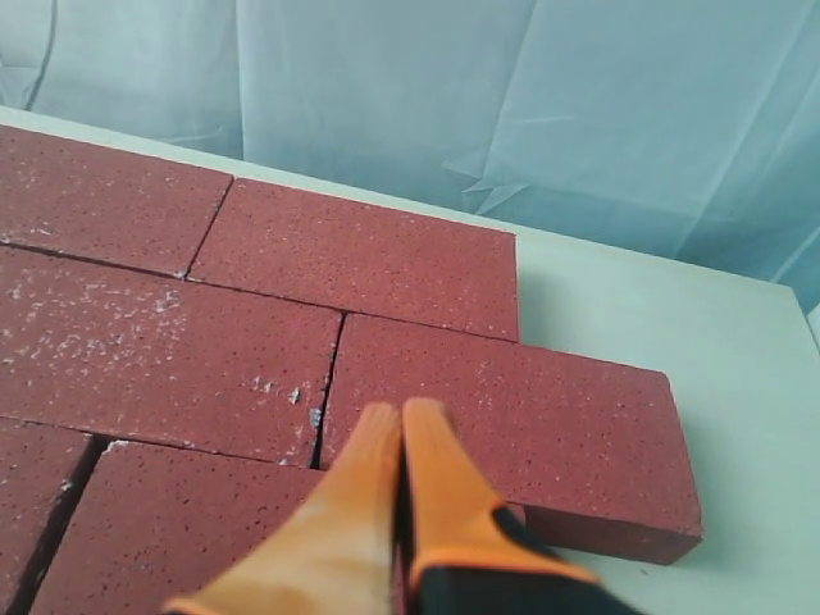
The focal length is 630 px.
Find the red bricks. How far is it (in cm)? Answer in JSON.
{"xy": [385, 262], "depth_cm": 48.2}
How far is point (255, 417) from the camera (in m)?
0.376
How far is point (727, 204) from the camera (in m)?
0.596
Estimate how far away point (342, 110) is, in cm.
59.2
